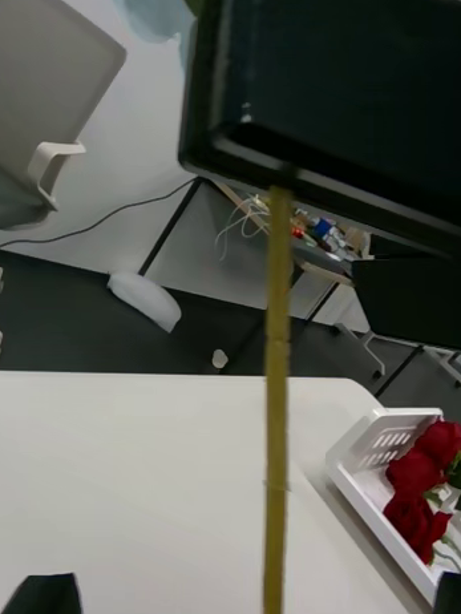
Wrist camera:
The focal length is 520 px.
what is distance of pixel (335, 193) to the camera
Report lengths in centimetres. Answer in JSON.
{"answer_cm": 6.9}
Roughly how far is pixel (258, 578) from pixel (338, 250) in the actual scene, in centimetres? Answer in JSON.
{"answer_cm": 219.9}
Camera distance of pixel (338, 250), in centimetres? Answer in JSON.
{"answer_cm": 255.3}
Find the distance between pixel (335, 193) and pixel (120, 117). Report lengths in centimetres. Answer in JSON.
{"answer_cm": 210.9}
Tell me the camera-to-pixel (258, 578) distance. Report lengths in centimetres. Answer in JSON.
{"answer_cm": 48.1}
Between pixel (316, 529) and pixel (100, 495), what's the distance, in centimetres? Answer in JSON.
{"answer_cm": 27.0}
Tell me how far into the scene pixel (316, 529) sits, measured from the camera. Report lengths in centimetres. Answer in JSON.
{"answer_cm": 59.4}
